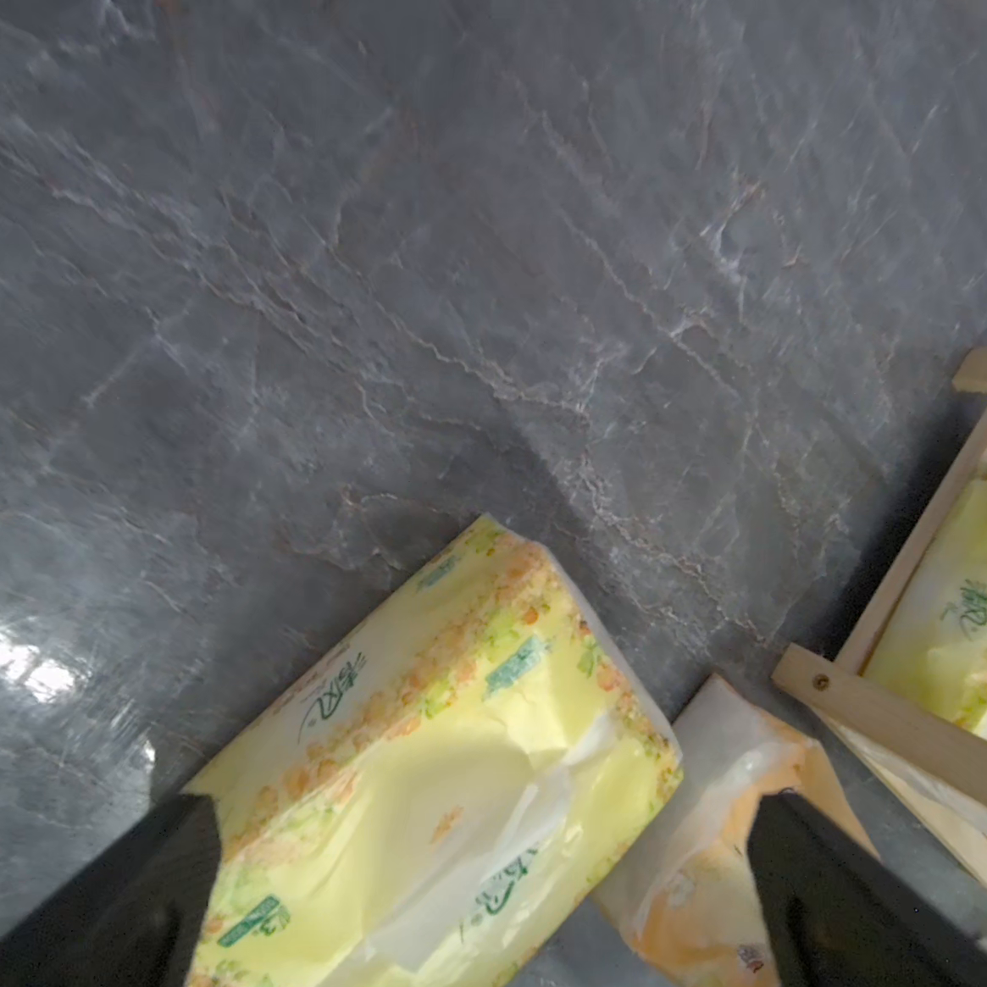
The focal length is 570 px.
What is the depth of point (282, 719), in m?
0.150
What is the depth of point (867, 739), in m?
0.224
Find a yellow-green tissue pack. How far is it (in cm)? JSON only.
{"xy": [440, 789], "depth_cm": 14.0}
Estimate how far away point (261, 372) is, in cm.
14.8
